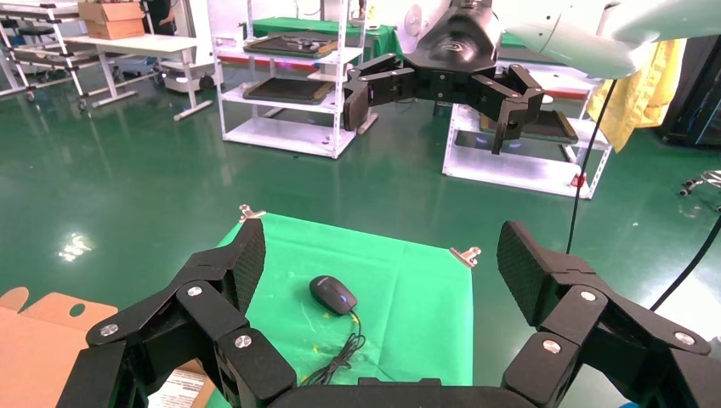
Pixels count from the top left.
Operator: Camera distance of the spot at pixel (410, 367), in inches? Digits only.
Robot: 24.4
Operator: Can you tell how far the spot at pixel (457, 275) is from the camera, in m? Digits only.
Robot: 0.805
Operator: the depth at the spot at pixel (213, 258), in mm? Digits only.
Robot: 125
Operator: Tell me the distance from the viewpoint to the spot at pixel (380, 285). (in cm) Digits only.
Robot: 77.0
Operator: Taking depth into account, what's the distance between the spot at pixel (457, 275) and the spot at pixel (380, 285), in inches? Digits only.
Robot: 6.8
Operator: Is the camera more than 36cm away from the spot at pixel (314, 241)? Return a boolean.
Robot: true
